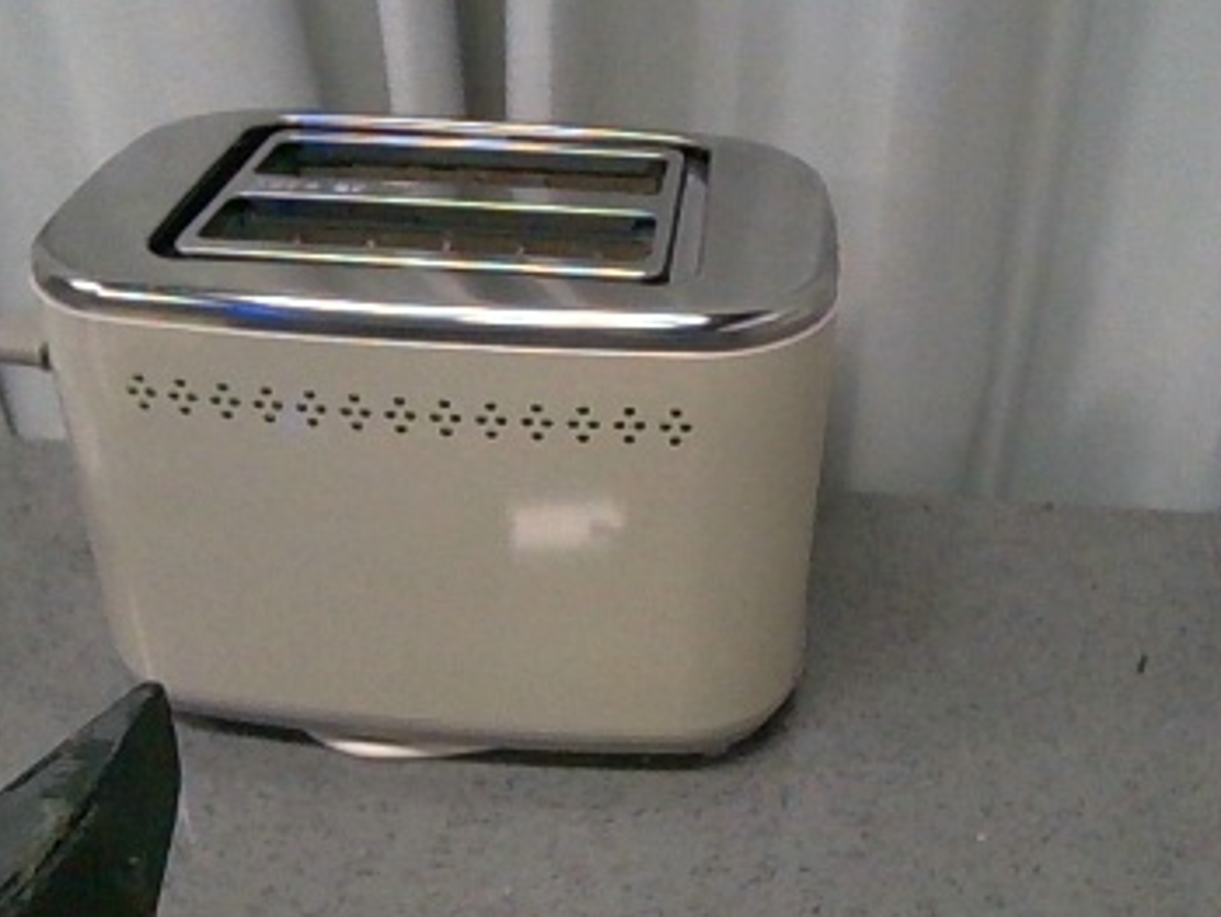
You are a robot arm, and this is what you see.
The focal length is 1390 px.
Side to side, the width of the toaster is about 0.234 m.
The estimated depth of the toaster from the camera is 0.406 m.
